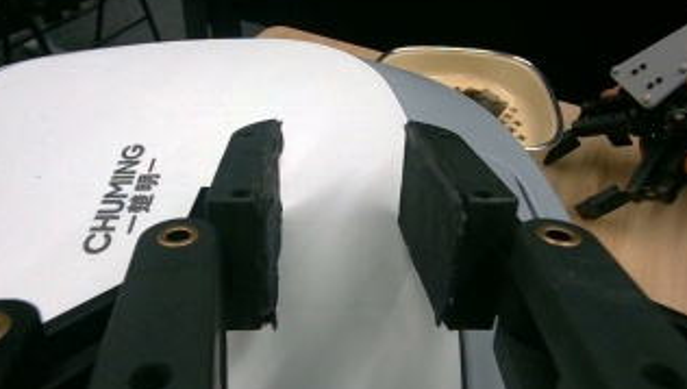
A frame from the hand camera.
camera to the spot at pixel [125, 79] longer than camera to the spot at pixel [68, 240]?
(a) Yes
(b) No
a
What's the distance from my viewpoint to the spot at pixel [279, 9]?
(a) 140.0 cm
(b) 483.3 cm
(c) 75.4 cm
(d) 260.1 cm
a
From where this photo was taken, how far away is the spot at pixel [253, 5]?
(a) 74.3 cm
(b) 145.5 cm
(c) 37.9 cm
b
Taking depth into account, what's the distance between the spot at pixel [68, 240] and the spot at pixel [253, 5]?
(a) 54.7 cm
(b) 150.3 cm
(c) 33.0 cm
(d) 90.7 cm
b
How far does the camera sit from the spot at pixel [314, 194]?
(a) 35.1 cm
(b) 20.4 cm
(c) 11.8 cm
c
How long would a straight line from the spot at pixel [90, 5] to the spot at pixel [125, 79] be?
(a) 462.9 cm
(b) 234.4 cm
b
